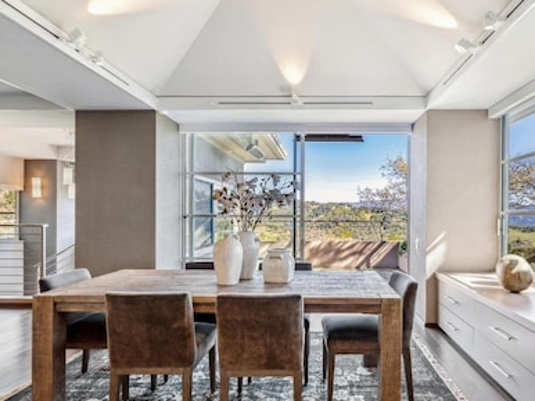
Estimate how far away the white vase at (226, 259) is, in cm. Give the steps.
Edge pixels: (227, 233), (227, 286)
True size ~ 35.5 cm
Size in the image = 286 - 233 = 53 px
Focal length ~ 380 px
Distance from the camera = focal length * true size / size in the image = 380 * 35.5 / 53 = 254.5 cm
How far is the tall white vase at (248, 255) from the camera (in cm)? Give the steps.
Edge pixels: (248, 230), (251, 279)
True size ~ 35.2 cm
Size in the image = sqrt((251 - 248)**2 + (279 - 230)**2) = 49 px
Distance from the camera = focal length * true size / size in the image = 380 * 35.2 / 49 = 273.0 cm
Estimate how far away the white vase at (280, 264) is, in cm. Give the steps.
Edge pixels: (278, 248), (278, 284)
True size ~ 24.7 cm
Size in the image = 284 - 248 = 36 px
Distance from the camera = focal length * true size / size in the image = 380 * 24.7 / 36 = 260.7 cm
